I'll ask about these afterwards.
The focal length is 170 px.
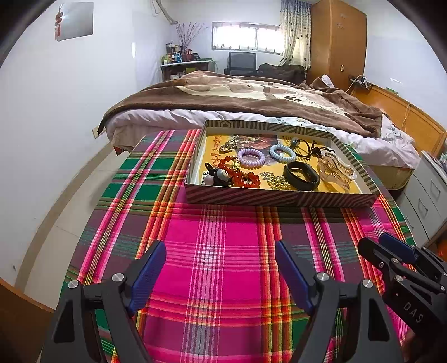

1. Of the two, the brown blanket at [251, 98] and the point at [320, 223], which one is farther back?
brown blanket at [251, 98]
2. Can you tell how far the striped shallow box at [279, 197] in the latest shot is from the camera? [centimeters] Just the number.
21
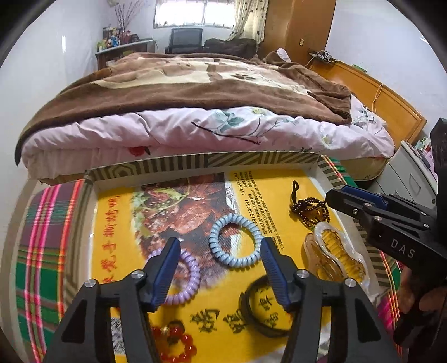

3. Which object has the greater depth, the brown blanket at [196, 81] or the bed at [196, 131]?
brown blanket
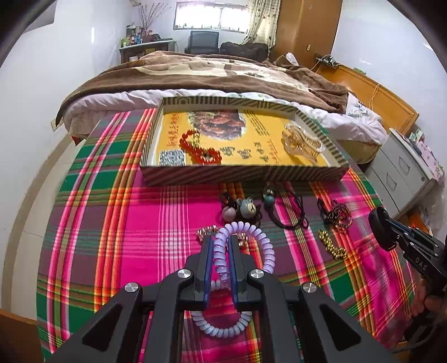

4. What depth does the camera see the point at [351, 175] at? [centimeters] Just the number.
28
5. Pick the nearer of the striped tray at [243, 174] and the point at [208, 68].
striped tray at [243, 174]
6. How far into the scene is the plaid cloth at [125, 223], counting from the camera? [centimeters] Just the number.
17
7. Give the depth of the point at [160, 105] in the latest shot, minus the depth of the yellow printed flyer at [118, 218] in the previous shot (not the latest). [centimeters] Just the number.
13
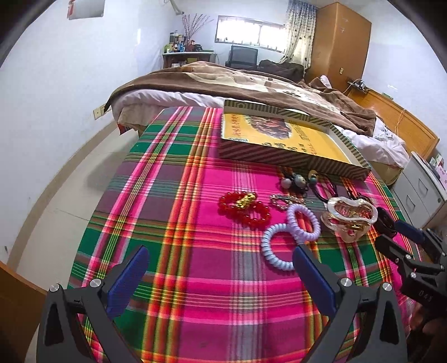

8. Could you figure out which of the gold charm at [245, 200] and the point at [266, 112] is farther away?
point at [266, 112]
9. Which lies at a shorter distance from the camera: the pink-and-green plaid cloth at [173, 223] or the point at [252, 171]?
pink-and-green plaid cloth at [173, 223]
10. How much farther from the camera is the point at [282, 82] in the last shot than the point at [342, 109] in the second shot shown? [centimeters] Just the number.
80
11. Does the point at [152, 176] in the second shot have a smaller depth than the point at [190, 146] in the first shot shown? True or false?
True.
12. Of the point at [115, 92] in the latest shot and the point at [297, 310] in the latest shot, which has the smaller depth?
point at [297, 310] in the latest shot
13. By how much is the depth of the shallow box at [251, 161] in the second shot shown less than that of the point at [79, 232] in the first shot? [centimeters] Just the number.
53
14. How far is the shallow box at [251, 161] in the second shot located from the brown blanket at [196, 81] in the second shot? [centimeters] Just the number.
61
